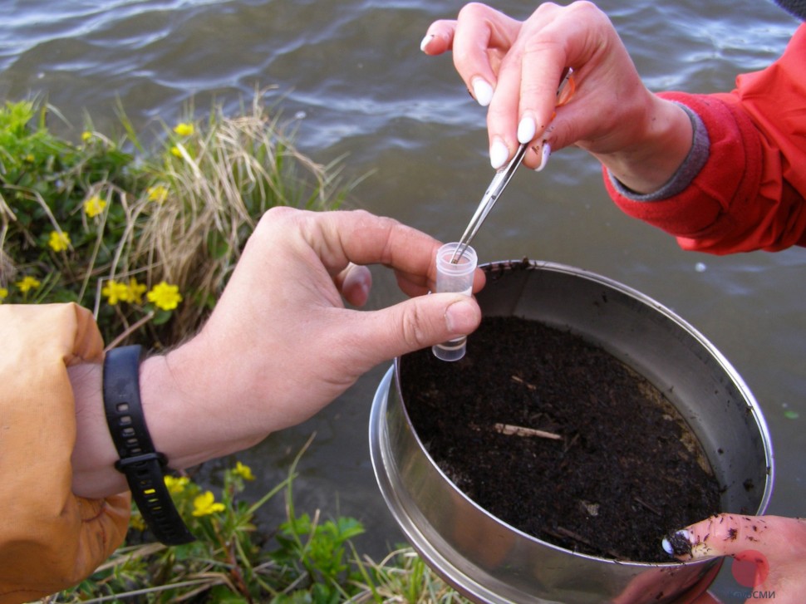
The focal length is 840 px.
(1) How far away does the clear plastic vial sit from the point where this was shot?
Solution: Its depth is about 34cm.
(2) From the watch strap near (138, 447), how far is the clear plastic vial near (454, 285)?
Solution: About 14cm, straight-line.
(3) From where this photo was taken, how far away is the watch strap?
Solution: Maybe 33cm.
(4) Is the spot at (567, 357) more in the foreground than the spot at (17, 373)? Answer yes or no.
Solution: No
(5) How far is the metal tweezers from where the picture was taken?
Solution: It's roughly 32cm from the lens.
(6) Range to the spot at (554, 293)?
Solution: 40cm, roughly.
